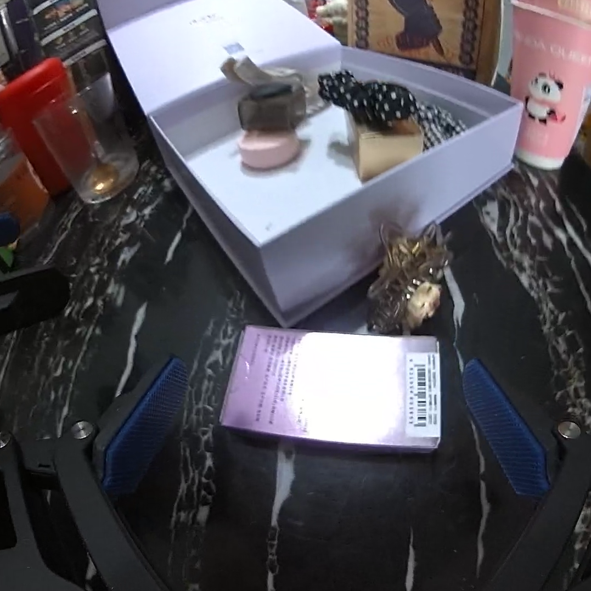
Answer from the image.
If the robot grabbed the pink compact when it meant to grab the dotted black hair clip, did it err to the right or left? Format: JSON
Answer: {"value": "left"}
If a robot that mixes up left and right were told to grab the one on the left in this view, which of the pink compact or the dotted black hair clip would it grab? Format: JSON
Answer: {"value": "the dotted black hair clip"}
